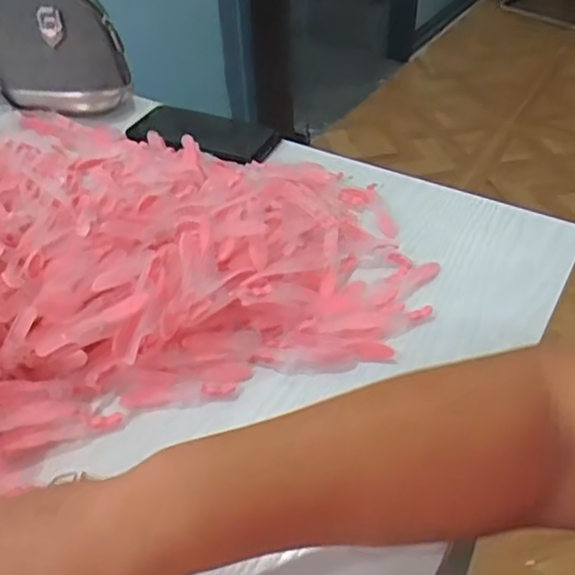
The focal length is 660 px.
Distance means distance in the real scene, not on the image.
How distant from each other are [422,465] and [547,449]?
0.190ft

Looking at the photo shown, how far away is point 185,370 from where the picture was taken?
0.470 m

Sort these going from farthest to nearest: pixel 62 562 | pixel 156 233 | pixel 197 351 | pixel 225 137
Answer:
pixel 225 137, pixel 156 233, pixel 197 351, pixel 62 562

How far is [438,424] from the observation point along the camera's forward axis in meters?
0.315

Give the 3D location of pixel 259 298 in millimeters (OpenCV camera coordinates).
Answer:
(-20, 8, 483)

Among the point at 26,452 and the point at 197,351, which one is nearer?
the point at 26,452

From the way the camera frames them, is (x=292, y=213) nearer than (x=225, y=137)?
Yes

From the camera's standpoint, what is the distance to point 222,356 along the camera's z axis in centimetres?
48.1

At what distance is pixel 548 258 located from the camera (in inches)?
23.31

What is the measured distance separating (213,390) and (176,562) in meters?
0.176

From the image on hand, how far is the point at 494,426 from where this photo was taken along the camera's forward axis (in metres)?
0.307

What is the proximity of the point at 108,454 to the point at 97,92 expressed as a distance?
0.486 meters

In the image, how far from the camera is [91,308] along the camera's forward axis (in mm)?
466

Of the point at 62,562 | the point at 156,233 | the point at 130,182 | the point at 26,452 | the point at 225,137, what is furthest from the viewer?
the point at 225,137

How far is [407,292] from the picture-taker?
0.538 meters

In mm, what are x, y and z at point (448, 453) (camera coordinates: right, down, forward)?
(76, 78, 306)

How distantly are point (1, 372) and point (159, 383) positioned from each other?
9.9 cm

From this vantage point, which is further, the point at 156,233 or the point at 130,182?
the point at 130,182

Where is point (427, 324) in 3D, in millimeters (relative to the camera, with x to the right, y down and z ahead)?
(111, 29, 511)

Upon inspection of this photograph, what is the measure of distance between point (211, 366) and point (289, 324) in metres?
0.068

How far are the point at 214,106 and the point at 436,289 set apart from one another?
208.0 centimetres

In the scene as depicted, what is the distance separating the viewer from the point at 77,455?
0.433m

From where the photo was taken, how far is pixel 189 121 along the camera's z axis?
782 mm
